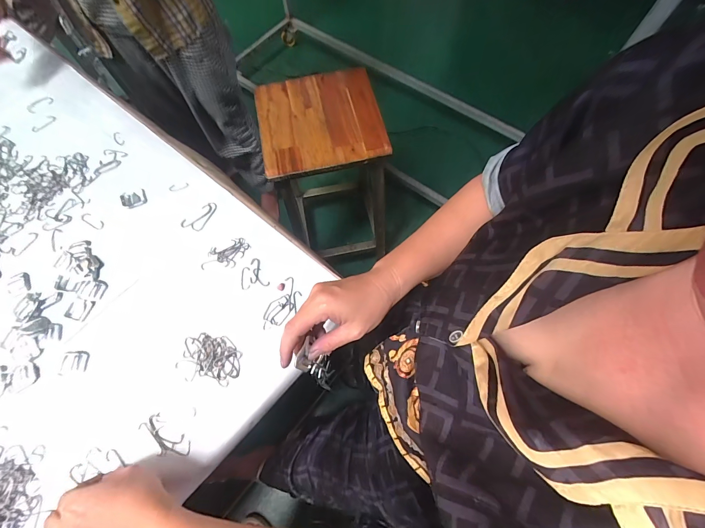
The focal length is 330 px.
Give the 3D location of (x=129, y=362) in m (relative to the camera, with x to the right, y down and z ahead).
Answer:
(-0.292, 0.129, 0.431)

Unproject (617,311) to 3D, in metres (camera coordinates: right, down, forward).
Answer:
(0.152, 0.027, 0.189)

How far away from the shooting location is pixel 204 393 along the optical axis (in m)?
0.41

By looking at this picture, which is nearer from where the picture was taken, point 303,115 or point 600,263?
point 600,263

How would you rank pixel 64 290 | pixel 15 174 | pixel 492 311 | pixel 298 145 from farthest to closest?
pixel 298 145 > pixel 15 174 > pixel 64 290 > pixel 492 311

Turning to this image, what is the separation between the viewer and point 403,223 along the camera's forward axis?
4.414ft

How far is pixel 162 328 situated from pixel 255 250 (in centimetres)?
16.1

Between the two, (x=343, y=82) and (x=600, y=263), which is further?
(x=343, y=82)

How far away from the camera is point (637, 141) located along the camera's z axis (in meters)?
0.19

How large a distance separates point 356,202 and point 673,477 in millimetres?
1397

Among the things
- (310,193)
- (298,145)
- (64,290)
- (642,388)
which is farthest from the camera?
(310,193)

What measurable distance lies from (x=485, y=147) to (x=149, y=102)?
131.3cm

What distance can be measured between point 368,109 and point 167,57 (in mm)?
467

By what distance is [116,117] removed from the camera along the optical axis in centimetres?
59.9

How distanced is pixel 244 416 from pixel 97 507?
0.486 feet

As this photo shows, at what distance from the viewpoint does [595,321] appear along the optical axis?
202 mm

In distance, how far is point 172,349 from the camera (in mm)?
432

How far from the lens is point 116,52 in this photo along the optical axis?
30.31 inches

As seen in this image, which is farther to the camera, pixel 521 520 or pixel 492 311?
pixel 492 311

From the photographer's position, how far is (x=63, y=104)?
2.030 feet

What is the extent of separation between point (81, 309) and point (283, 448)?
24.55 inches

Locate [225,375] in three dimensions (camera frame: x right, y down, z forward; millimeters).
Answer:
(-161, 142, 418)

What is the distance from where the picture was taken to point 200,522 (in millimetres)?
292
